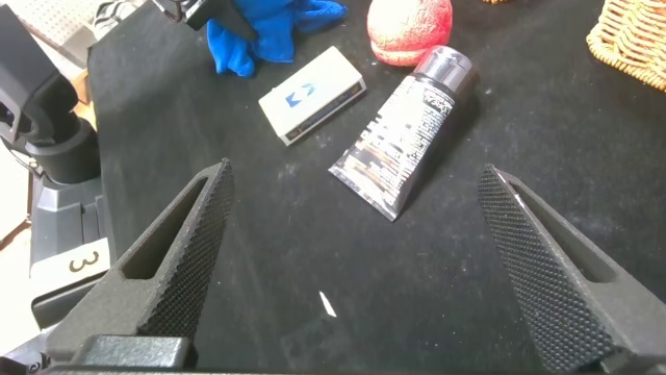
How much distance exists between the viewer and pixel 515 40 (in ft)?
0.926

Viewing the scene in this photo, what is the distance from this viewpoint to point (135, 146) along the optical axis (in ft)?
1.452

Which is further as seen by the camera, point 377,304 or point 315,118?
point 315,118

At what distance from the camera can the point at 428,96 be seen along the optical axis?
24.7 centimetres

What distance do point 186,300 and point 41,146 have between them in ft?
1.739

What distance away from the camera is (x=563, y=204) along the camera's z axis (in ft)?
0.708

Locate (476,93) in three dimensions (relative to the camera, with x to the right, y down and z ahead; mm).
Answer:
(119, -80, 276)

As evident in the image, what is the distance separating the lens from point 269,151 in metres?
0.343

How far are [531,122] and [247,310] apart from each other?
0.263m

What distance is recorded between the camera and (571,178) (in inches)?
8.67

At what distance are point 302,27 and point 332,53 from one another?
0.084 m

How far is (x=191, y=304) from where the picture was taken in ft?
0.289

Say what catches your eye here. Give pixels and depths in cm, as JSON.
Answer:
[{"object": "tube", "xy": [407, 135], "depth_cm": 25.3}, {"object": "fruit", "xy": [408, 26], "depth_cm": 27.1}, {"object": "box", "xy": [312, 95], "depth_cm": 32.8}]

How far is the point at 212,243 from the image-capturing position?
0.105 metres

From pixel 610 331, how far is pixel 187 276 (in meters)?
0.093

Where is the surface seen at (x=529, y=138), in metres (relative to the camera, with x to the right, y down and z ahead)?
(0.144, -0.038, 0.243)

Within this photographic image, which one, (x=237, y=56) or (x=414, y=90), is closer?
(x=414, y=90)

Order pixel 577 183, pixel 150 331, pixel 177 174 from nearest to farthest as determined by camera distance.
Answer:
pixel 150 331 → pixel 577 183 → pixel 177 174
